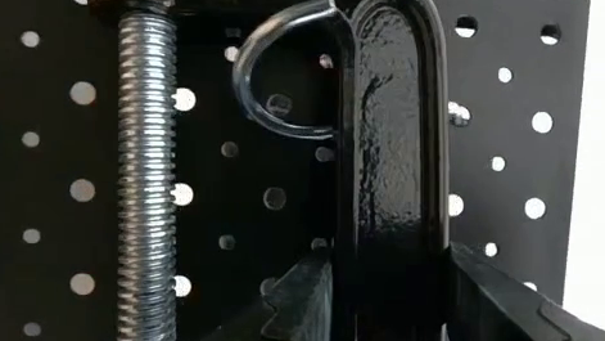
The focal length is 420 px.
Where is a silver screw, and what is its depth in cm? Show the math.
Position in the image: (145, 326)
Opposite edges: (120, 178), (172, 178)
Size in the image = 172 - 120 = 52 px
Real size ≈ 1.1 cm
Depth = focal length * real size / size in the image = 420 * 1.1 / 52 = 8.9 cm
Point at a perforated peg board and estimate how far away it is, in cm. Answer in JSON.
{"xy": [26, 229], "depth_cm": 11.6}
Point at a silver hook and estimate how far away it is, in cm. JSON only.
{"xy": [314, 10], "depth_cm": 9.5}
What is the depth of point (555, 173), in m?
0.128
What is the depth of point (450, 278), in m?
0.094
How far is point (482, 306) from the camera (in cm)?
7.7
